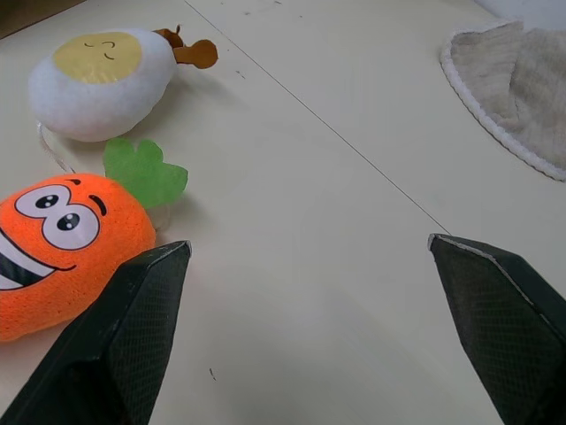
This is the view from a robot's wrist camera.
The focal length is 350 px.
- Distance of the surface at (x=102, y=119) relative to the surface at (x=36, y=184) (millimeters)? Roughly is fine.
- ~58 mm
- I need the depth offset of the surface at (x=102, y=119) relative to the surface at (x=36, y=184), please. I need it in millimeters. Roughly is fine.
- ~40 mm
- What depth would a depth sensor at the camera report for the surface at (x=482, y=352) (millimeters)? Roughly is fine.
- ~76 mm
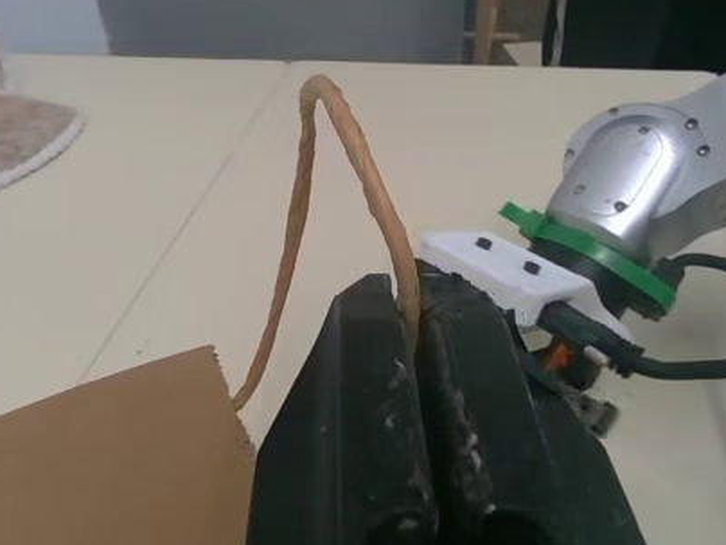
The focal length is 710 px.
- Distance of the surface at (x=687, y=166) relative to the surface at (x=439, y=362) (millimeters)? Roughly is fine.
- ~236 mm
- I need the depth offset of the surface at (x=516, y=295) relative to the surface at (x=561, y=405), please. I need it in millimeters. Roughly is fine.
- ~162 mm
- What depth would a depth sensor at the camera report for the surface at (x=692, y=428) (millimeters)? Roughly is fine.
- ~322 mm
